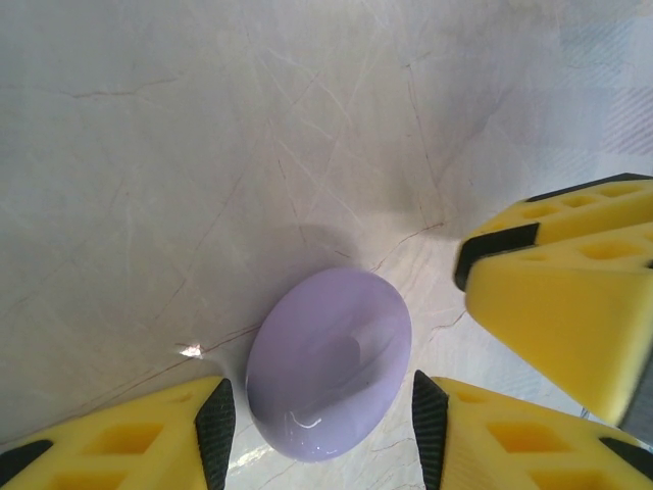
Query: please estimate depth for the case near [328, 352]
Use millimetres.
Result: 87
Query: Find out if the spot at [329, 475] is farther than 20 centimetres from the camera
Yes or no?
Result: no
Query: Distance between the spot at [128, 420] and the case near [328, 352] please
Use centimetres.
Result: 4.0
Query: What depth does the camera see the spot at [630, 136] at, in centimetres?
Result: 34.0
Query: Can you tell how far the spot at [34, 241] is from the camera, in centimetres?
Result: 6.1
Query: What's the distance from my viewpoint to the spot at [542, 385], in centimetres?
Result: 33.1
